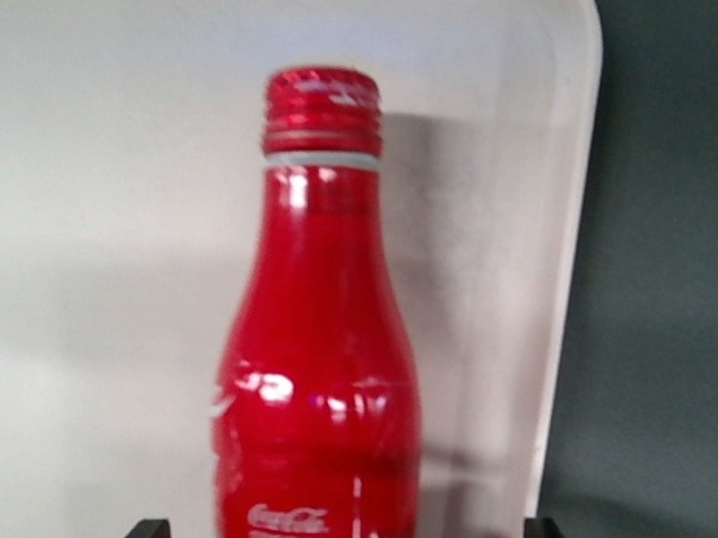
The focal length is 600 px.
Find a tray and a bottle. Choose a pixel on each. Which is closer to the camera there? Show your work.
Tray: at (70, 99), depth ≈ 20.2 cm
Bottle: at (317, 394), depth ≈ 14.0 cm
Comparison: 14.0 < 20.2
Closer: bottle
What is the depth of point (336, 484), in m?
0.141
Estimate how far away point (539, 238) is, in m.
0.180
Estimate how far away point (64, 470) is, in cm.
21.5
